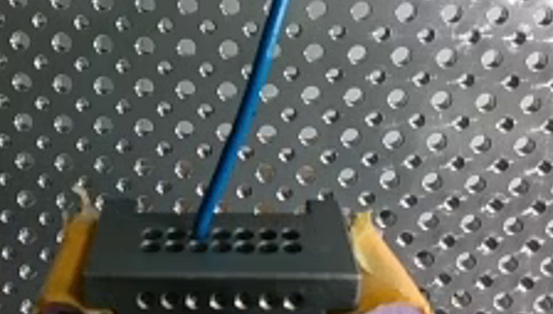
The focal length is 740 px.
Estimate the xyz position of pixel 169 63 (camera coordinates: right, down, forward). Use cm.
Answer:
(-5.1, -4.5, 34.8)

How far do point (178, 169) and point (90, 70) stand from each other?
0.07 metres

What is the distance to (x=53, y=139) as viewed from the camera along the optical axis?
35.7cm

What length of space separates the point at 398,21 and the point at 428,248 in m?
0.11

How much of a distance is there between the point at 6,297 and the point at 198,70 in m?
0.16

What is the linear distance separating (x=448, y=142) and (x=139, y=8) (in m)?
0.16

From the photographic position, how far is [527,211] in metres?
0.37

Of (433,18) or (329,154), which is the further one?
(329,154)

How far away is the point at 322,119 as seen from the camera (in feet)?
1.17

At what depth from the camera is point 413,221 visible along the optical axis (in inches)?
14.66

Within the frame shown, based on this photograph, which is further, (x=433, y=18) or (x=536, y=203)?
(x=536, y=203)

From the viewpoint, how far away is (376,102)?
35.4 cm

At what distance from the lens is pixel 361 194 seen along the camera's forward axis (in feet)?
1.21

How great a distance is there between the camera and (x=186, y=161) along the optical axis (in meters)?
0.36

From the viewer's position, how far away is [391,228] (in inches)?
14.71

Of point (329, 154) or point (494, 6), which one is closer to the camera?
point (494, 6)

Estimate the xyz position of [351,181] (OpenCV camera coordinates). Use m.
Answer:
(0.036, 0.012, 0.368)

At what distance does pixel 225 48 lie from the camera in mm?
348

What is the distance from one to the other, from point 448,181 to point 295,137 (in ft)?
0.25

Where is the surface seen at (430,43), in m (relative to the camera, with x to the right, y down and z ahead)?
(0.070, -0.052, 0.347)
